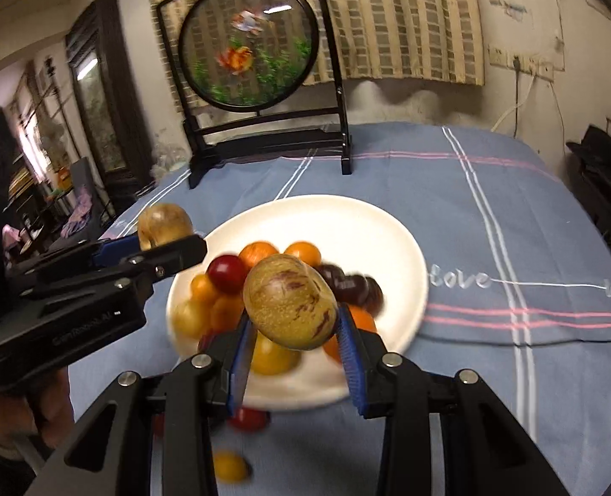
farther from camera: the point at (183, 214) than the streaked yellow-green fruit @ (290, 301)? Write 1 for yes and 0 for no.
1
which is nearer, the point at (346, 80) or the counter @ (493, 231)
the counter @ (493, 231)
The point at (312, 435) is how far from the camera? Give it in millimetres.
155 millimetres
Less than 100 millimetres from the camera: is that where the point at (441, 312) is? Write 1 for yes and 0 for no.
0
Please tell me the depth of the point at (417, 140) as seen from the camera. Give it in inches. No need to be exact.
19 inches
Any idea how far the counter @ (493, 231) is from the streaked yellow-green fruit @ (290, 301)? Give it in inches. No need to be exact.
11 inches
